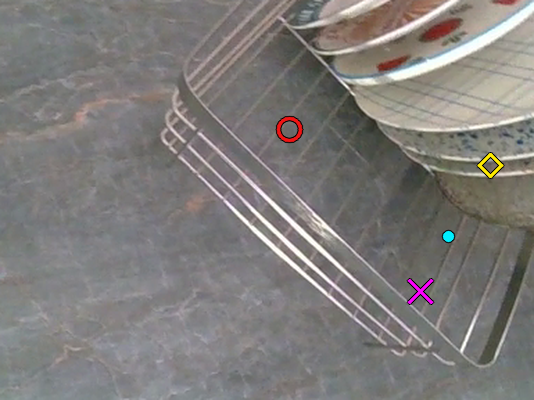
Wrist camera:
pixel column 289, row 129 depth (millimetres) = 528
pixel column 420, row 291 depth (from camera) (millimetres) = 543
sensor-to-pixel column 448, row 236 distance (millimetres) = 589
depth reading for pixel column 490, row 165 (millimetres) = 450
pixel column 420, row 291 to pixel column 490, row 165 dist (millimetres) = 153
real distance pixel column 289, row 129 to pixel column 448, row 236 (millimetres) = 212
